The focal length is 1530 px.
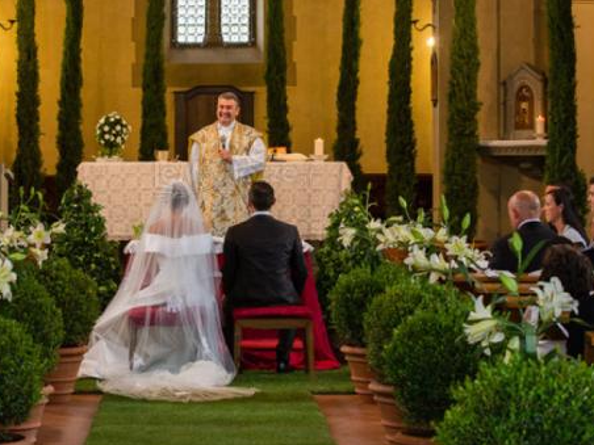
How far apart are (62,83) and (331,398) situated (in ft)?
39.1

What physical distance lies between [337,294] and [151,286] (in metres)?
1.50

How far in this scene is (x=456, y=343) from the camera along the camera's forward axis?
20.6 feet

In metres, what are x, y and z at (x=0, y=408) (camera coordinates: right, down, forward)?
(-1.19, 0.75, 6.12)

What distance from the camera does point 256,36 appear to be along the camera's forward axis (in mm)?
22135

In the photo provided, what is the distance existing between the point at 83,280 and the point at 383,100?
12.7m

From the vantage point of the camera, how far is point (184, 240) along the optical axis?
1065 cm

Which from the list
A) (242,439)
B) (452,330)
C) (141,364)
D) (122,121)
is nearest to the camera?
(452,330)

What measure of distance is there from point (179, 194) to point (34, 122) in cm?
982

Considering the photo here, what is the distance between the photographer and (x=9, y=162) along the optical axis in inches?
824

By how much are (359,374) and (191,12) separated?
1335 centimetres

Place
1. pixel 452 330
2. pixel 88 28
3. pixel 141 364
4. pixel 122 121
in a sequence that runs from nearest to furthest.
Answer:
pixel 452 330, pixel 141 364, pixel 122 121, pixel 88 28

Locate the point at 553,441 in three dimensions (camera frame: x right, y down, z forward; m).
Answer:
(0.75, 0.64, 4.53)

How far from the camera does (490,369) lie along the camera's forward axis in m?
4.72

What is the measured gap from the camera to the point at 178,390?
383 inches

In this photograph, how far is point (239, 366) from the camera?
437 inches

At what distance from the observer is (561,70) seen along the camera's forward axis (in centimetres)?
1656

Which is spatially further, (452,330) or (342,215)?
(342,215)

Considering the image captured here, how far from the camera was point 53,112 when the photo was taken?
70.9 feet

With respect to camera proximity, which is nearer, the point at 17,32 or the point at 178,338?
the point at 178,338

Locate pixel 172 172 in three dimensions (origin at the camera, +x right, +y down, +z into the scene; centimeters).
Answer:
(-129, -52, 1594)

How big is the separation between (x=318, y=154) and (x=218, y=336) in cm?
702

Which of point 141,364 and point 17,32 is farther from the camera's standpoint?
point 17,32
